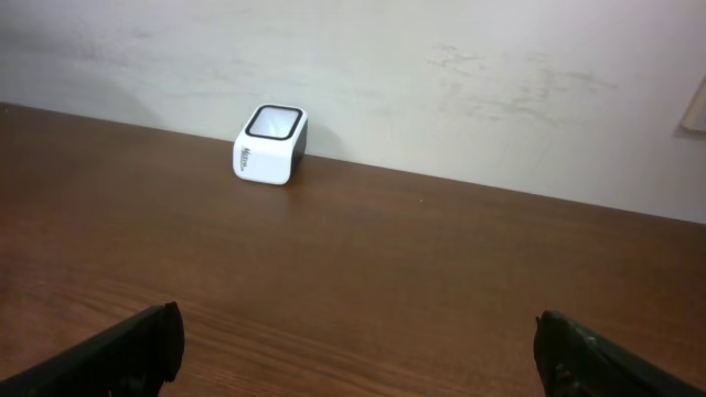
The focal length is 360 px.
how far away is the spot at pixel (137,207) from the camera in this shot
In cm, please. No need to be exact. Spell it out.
Forty-six centimetres
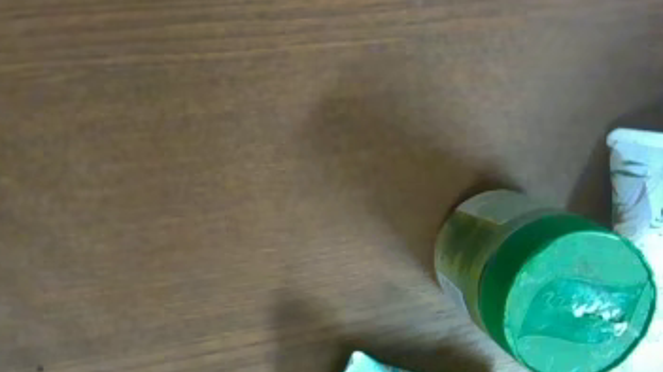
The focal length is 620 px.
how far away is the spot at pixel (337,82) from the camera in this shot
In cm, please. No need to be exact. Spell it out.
Thirty centimetres
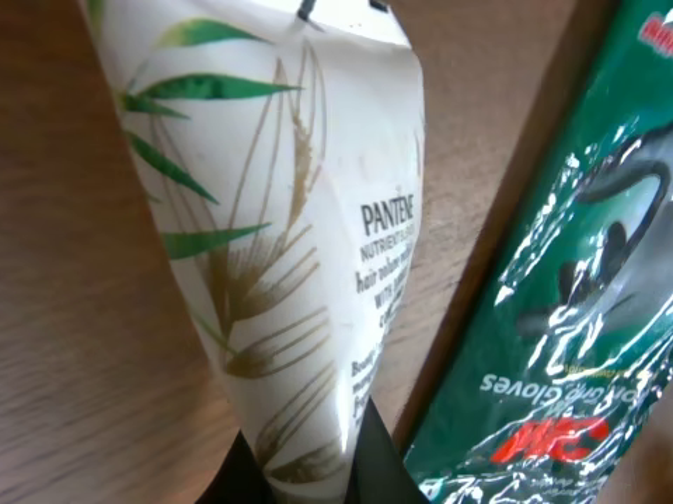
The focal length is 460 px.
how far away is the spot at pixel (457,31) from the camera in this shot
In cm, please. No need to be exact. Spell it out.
Twelve centimetres
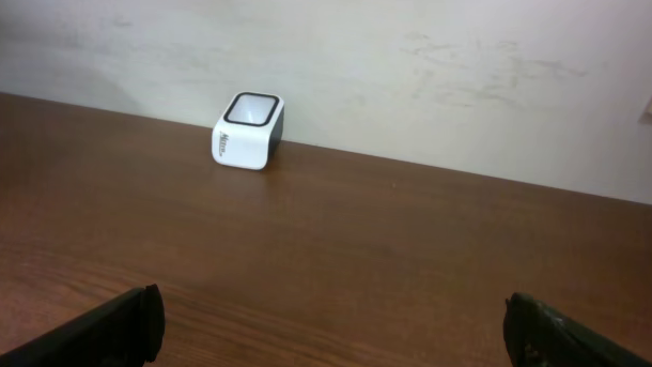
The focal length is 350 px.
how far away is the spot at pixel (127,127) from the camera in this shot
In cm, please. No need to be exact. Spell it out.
Sixty-five centimetres
